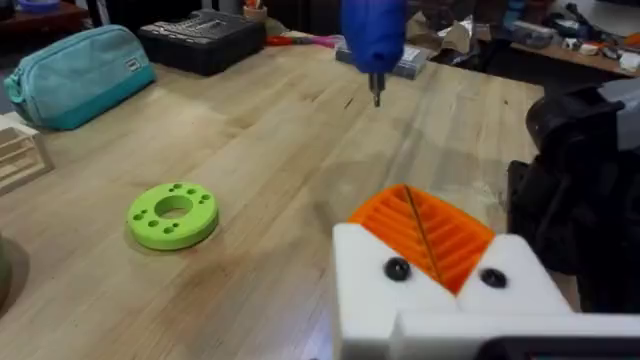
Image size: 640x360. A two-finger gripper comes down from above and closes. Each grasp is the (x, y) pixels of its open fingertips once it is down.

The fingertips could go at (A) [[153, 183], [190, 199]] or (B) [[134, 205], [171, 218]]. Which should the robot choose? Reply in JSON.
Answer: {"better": "B", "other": "finger_hits_object"}

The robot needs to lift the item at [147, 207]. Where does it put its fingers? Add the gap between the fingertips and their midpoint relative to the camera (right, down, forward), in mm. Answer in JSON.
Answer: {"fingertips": [[116, 254], [180, 215]], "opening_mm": 72, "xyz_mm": [-170, 51, 370]}

